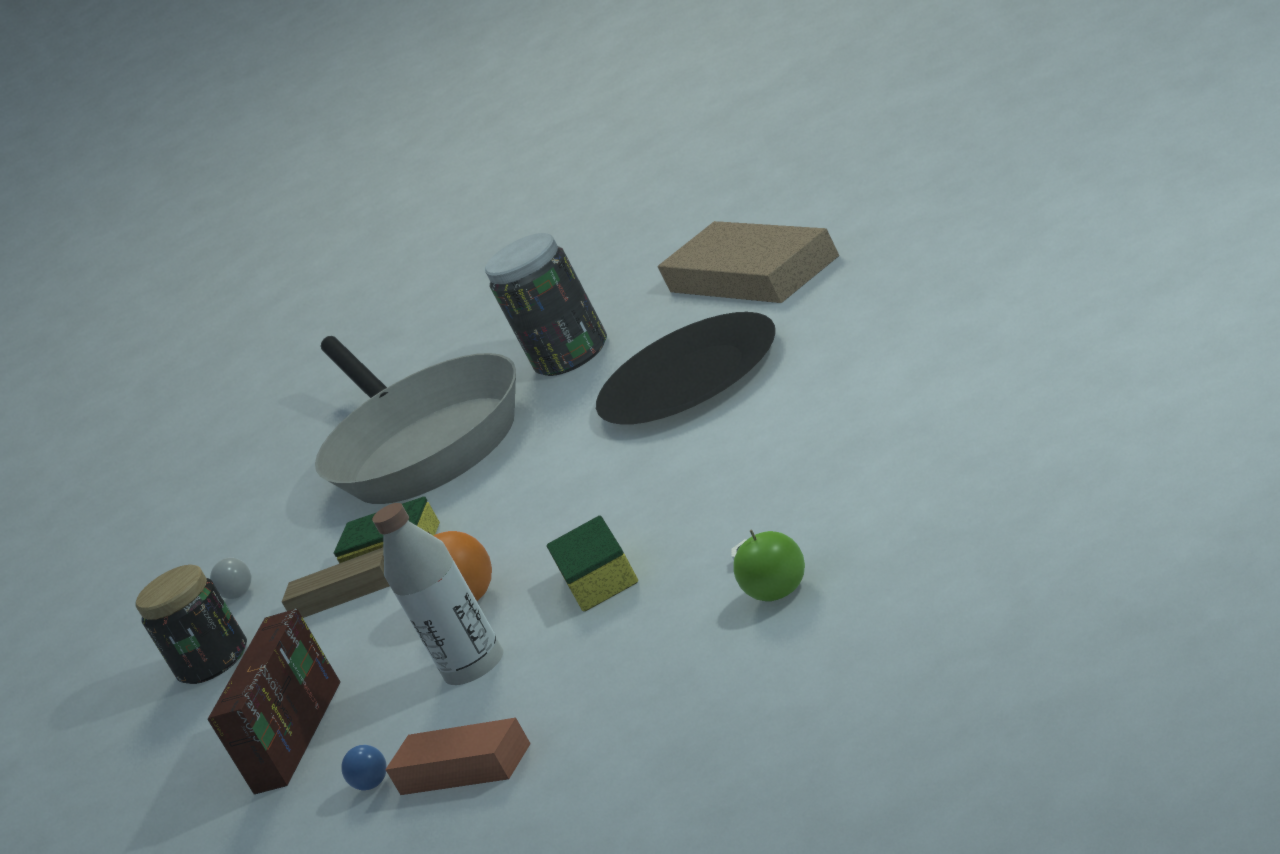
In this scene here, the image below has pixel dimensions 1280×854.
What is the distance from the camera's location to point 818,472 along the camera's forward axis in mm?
2803

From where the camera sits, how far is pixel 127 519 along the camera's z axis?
3.480 m

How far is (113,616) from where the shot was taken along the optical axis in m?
3.255

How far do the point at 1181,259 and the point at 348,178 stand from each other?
1656mm

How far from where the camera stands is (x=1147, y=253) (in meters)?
2.888

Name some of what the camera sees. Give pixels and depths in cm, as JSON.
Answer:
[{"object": "block", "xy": [336, 584], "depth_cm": 301.2}, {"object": "ball", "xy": [364, 767], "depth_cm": 264.1}]

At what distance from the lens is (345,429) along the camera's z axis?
3310 mm

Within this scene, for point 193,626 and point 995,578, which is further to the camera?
point 193,626

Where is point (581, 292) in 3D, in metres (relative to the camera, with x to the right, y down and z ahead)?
(-0.063, -0.145, 3.262)

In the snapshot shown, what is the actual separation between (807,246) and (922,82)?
0.442 meters

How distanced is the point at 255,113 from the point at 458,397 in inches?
59.64

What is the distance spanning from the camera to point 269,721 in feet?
8.993

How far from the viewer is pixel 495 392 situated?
10.782 feet

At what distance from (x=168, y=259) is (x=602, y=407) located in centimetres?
133.0

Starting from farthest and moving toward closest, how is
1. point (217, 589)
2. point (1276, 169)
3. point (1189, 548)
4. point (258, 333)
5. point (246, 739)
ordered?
point (258, 333) > point (217, 589) > point (1276, 169) > point (246, 739) > point (1189, 548)

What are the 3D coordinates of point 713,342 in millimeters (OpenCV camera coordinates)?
(76, -88, 3151)

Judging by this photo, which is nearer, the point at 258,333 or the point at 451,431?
the point at 451,431

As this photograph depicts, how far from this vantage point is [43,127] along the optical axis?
206.36 inches
